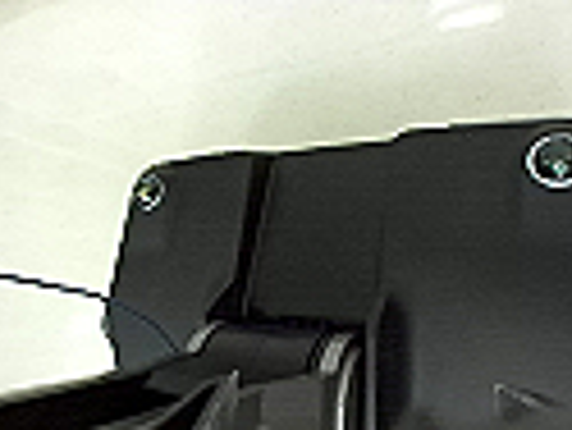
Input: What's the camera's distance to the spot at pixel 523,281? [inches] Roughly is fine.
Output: The camera is 15 inches from the spot at pixel 523,281.
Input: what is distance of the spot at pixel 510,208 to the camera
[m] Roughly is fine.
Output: Roughly 0.40 meters.
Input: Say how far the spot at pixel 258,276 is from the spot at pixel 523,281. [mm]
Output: Close to 314 millimeters.
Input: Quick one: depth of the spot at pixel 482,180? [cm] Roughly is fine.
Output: 42 centimeters, roughly.
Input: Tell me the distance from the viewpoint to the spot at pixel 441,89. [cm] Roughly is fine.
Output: Its depth is about 75 centimeters.
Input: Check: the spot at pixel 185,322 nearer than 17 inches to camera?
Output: no
